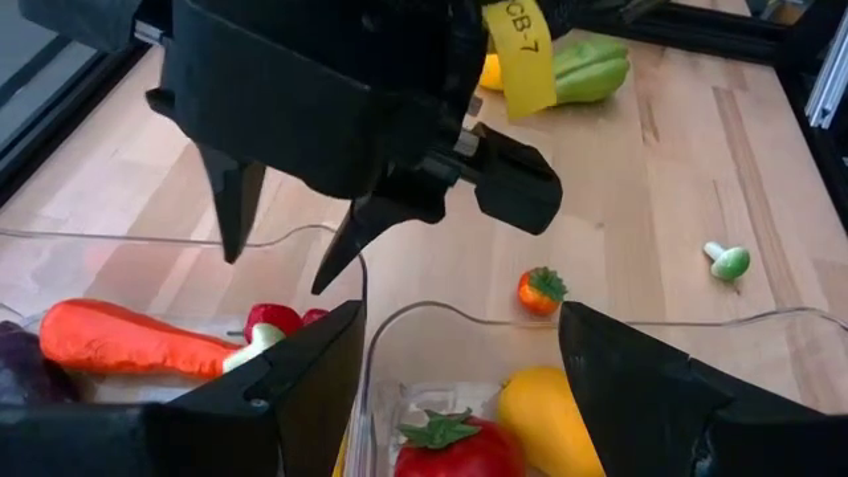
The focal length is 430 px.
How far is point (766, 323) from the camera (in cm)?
32.8
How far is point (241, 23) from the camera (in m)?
0.081
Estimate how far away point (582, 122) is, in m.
0.434
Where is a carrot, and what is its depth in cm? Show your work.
Position in the image: (101, 338)
Opposite edges: (41, 325), (221, 361)
Size in pixels = √((221 - 41)² + (361 - 325)²) = 184 px
Physical size ≈ 10.2 cm
Depth = focal length · physical size / size in pixels = 430 · 10.2 / 184 = 23.8 cm
